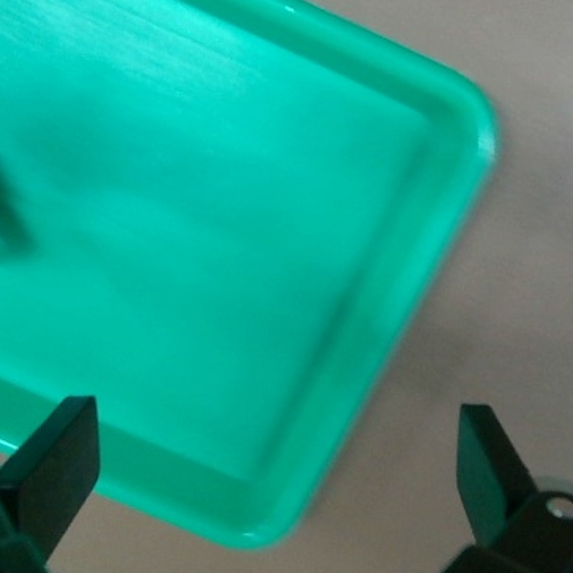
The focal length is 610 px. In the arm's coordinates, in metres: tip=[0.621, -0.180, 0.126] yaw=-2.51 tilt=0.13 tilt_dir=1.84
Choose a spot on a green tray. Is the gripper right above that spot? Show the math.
Green tray: at (240, 177)
Spot straight below the gripper: (308, 281)
Offset right in the image ≈ -0.029 m
Offset up in the image ≈ 0.050 m
Image right, in the arm's axes = (cos(yaw), sin(yaw)) = (cos(-2.51), sin(-2.51)) = (-0.807, -0.590)
Image up, in the arm's axes = (-sin(yaw), cos(yaw)) = (0.590, -0.807)
Move = offset right × image right + offset up × image up = -0.029 × (-0.807, -0.590) + 0.050 × (0.590, -0.807) = (0.053, -0.023) m
Goal = tip + move = (0.621, -0.180) + (0.053, -0.023) = (0.674, -0.203) m
Distance to move = √(0.053² + (-0.023)²) = 0.058 m
Lined up (within 0.02 m)? 0.058 ≥ 0.02, so no
